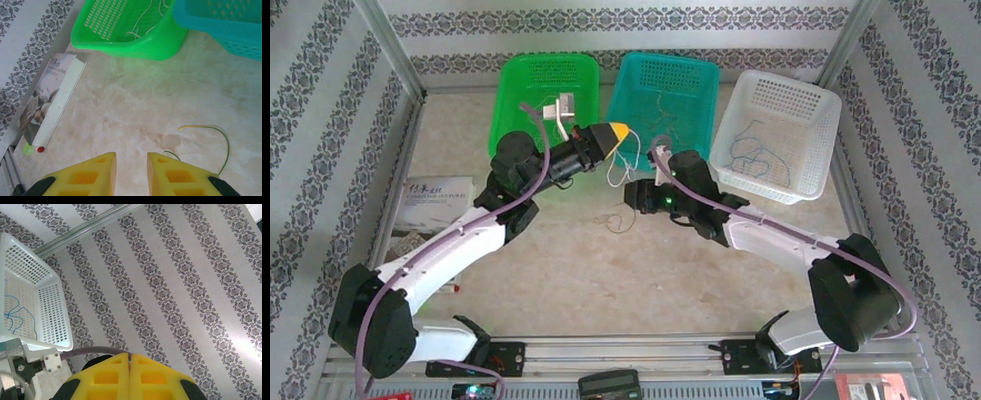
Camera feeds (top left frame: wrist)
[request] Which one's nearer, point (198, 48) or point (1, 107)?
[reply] Point (198, 48)
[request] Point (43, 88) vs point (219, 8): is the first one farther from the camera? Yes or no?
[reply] Yes
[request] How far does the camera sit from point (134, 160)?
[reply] Approx. 26.2 cm
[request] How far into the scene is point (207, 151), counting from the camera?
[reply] Approx. 20.4 cm
